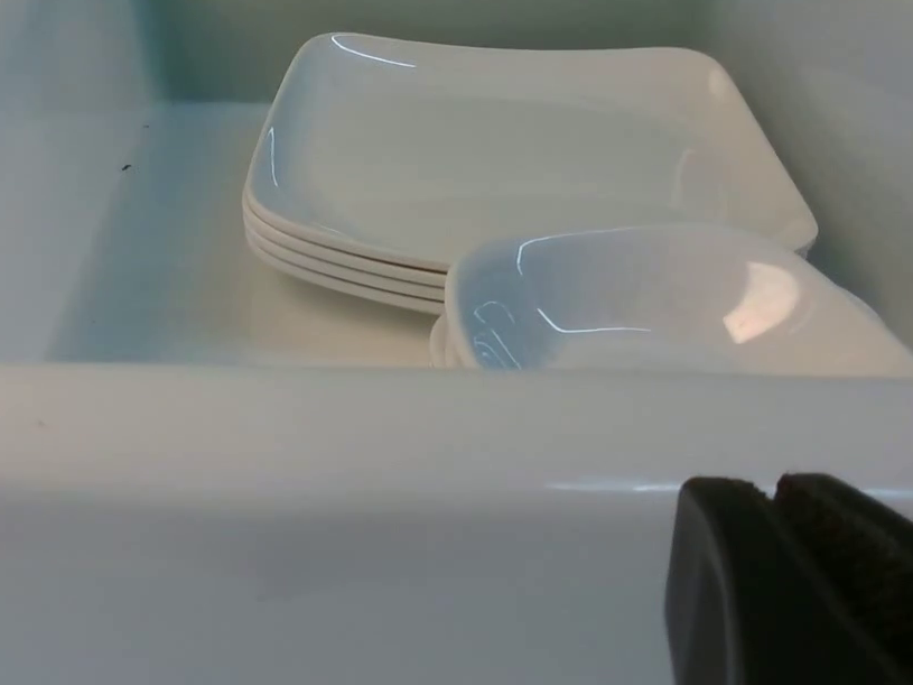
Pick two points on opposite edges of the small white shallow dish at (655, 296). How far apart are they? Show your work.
Physical size ≈ 12.2 cm
Edge pixels: (446, 292), (859, 302)
Size in pixels = √((859 − 446)² + (302 − 292)²) = 413 px
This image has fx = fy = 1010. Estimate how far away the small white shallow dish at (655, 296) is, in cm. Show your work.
Depth = focal length × physical size ÷ size in pixels = 1010 × 12.2 ÷ 413 = 29.8 cm
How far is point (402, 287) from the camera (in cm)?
39.1
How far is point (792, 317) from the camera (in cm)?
30.6
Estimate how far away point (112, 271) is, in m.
0.444
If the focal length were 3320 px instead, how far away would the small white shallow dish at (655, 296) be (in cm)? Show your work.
Depth = focal length × physical size ÷ size in pixels = 3320 × 12.2 ÷ 413 = 98.1 cm
